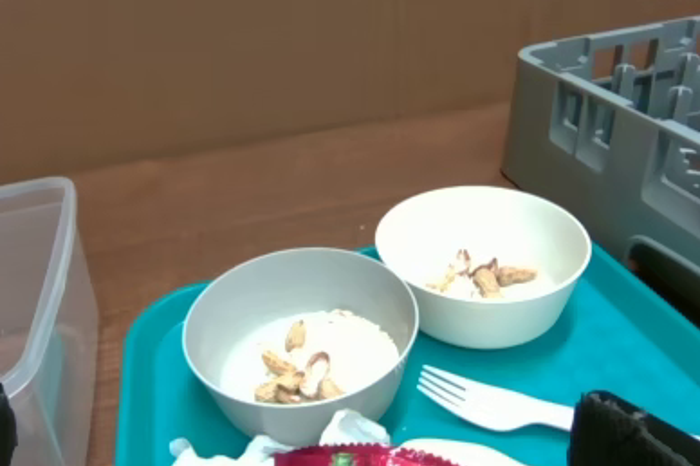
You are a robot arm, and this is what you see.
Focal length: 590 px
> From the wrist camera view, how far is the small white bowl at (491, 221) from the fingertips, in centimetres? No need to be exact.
~33 centimeters
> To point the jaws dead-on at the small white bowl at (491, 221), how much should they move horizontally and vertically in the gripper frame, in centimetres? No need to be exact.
13 centimeters right / 11 centimeters down
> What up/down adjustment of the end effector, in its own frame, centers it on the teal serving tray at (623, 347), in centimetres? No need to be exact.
14 centimeters down
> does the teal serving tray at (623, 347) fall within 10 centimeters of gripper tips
no
